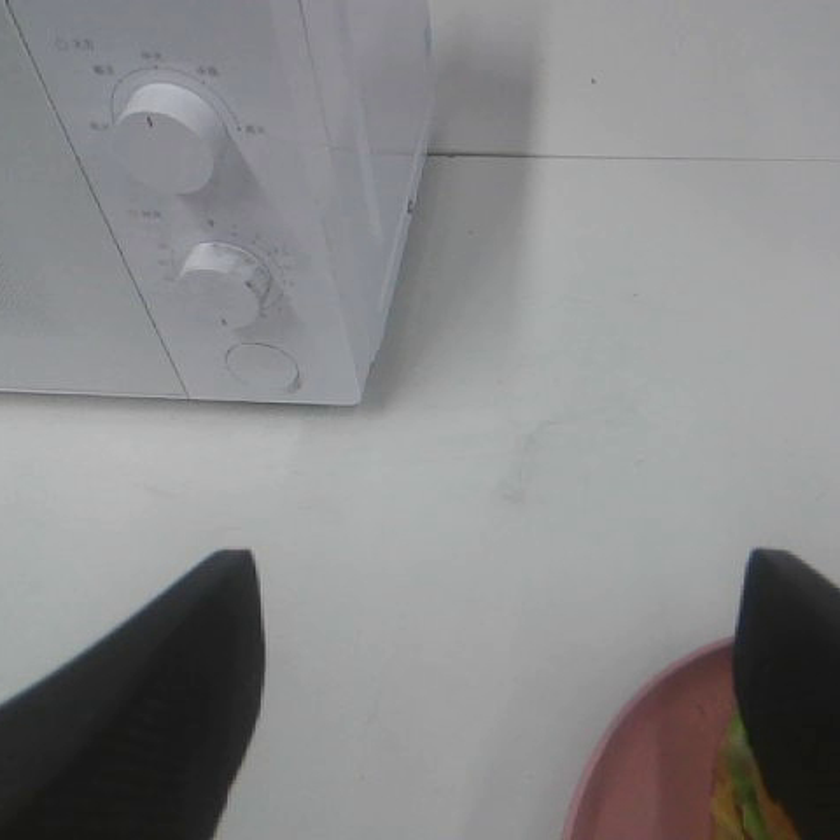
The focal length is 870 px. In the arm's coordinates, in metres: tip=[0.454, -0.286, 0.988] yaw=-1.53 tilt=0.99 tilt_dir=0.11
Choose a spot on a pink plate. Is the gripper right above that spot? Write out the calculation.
Pink plate: pixel (643, 762)
Where the gripper would land: below the picture
Offset right in the picture: about 0.042 m
Offset up in the picture: about 0.036 m
Picture right, in the arm's axes = (cos(yaw), sin(yaw)) = (cos(-1.53), sin(-1.53)) = (0.041, -0.999)
Picture up, in the arm's axes = (-sin(yaw), cos(yaw)) = (0.999, 0.041)
Move = offset right * picture right + offset up * picture up = 0.042 * (0.041, -0.999) + 0.036 * (0.999, 0.041) = (0.038, -0.040) m
Target = tip + move = (0.454, -0.286) + (0.038, -0.040) = (0.492, -0.326) m
Length of the move = sqrt(0.038^2 + (-0.040)^2) = 0.055 m
Lined up (within 0.02 m)? 0.055 >= 0.02, so no
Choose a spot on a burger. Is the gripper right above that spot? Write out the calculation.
Burger: pixel (744, 783)
Where the gripper would land: below the picture
Offset right in the picture: about 0.069 m
Offset up in the picture: about 0.019 m
Picture right, in the arm's axes = (cos(yaw), sin(yaw)) = (cos(-1.53), sin(-1.53)) = (0.041, -0.999)
Picture up, in the arm's axes = (-sin(yaw), cos(yaw)) = (0.999, 0.041)
Move = offset right * picture right + offset up * picture up = 0.069 * (0.041, -0.999) + 0.019 * (0.999, 0.041) = (0.022, -0.068) m
Target = tip + move = (0.454, -0.286) + (0.022, -0.068) = (0.476, -0.354) m
Length of the move = sqrt(0.022^2 + (-0.068)^2) = 0.071 m
Lined up (within 0.02 m)? 0.071 >= 0.02, so no
